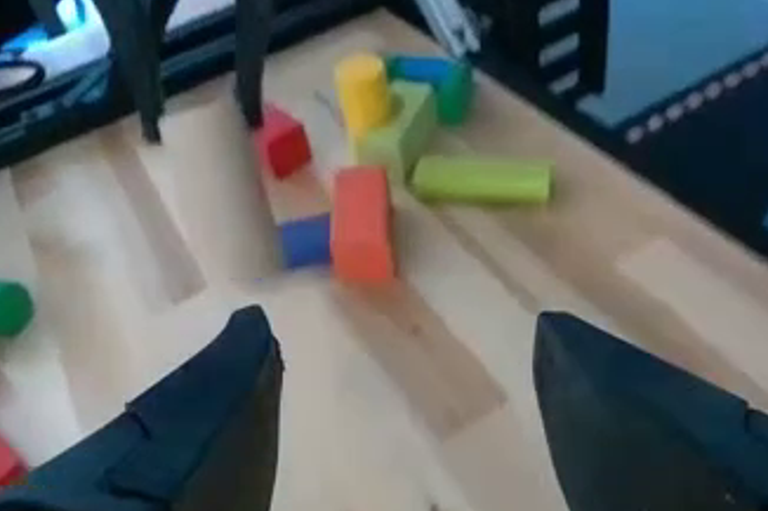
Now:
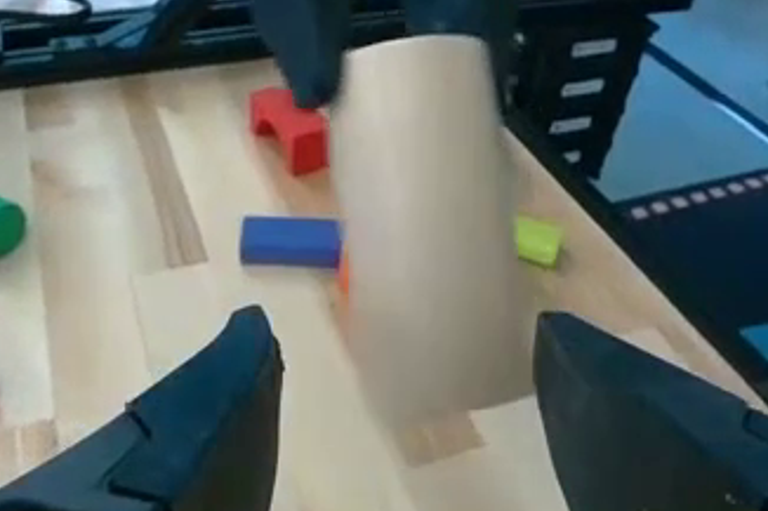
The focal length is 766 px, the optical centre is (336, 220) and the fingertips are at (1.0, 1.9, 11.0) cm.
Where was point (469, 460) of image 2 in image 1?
[497, 418]
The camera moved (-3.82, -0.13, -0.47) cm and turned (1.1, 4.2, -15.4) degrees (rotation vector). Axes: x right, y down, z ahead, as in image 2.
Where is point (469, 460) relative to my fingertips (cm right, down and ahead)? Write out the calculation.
Match in image 1: (497, 418)
Lens distortion: small
With the camera's turn undone = (497, 418) rotated by (-1.1, -4.2, 15.4) degrees = (381, 460)
Disparity in x = 381 - 469 = -88 px
Pixels from centre = 381 - 336 = 45 px
Depth = (focal length * move right - pixels from centre * move ahead) / disparity = (766 * (-3.82) - 45 * (-0.47)) / (-88) = (-2926.12 - (-21.15)) / (-88) = -2904.97 / (-88) = 33.0 cm
Right of the camera = (x - centre x) * depth / focal length = (469 - 336) * 33.0 / 766 = 5.7 cm
Down from the camera = (y - centre y) * depth / focal length = (460 - 220) * 33.0 / 766 = 10.3 cm
Offset = (right, down, depth) - fingertips = (5.7, 10.3, 33.0) - (1.0, 1.9, 11.0) = (4.7, 8.4, 22.0) cm
Would the fingertips close on that exact spot? no
